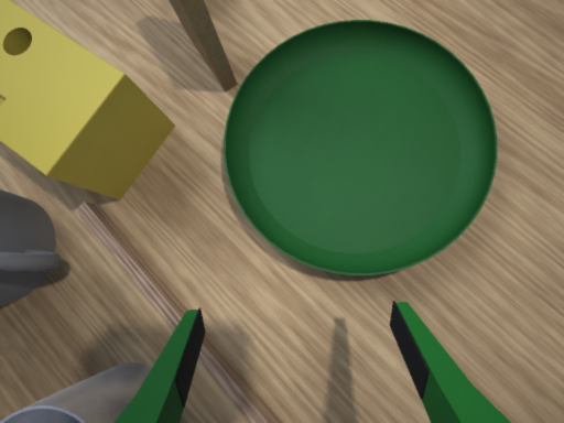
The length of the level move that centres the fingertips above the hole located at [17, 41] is 237 millimetres.
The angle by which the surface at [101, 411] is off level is 88 degrees.
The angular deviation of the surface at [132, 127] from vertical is 0 degrees.
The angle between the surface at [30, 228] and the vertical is 4 degrees.
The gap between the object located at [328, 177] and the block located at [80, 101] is 50 millimetres.
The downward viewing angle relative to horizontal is 79 degrees.
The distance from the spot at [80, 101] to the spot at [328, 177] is 164 millimetres.
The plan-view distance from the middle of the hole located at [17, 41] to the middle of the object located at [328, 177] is 219 millimetres.
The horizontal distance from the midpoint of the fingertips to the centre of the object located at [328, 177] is 114 millimetres.
